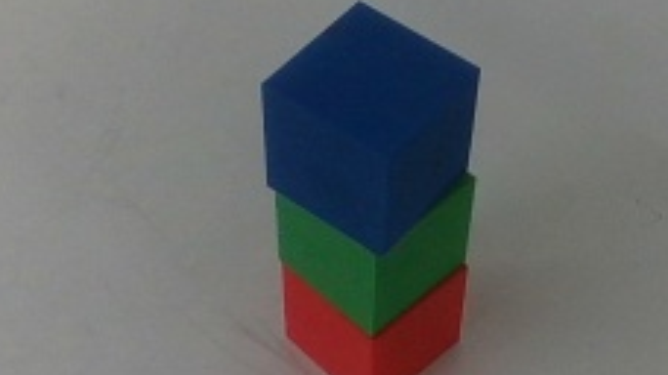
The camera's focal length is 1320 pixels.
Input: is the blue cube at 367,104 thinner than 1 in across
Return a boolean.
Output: False
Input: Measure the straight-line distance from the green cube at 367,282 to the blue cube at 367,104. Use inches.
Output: 2.8 in.
